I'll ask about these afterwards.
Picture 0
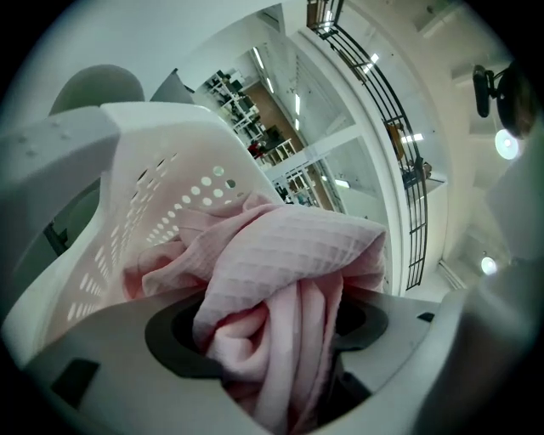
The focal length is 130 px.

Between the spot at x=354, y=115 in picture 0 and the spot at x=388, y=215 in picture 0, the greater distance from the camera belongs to the spot at x=388, y=215 in picture 0.
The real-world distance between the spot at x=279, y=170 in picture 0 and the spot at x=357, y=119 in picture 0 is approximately 5.7 feet.
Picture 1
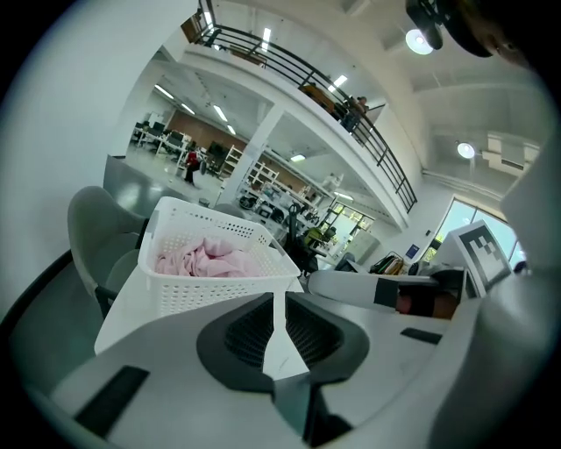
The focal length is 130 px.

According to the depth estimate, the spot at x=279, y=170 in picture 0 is 7.4 feet from the camera.
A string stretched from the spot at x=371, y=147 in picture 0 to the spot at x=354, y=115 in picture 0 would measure 2.1 feet.
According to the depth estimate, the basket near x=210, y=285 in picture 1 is 0.6 feet from the camera.
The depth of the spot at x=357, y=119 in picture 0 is 5.5 feet.
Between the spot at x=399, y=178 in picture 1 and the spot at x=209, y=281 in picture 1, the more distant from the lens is the spot at x=399, y=178 in picture 1.
